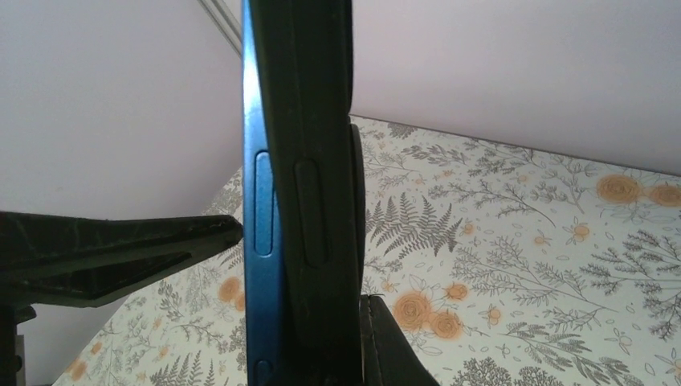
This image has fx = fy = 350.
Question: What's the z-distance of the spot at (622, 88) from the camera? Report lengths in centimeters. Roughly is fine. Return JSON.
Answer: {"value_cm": 33}

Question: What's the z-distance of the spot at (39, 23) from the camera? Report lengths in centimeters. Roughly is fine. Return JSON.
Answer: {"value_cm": 49}

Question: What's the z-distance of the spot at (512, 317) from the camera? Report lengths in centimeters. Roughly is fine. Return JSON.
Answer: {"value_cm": 35}

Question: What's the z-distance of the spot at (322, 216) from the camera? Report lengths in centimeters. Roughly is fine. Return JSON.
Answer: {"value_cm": 5}

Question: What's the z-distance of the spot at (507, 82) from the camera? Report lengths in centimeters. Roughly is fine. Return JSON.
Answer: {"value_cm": 40}

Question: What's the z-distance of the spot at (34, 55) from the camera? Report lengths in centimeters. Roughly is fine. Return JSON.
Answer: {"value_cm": 49}

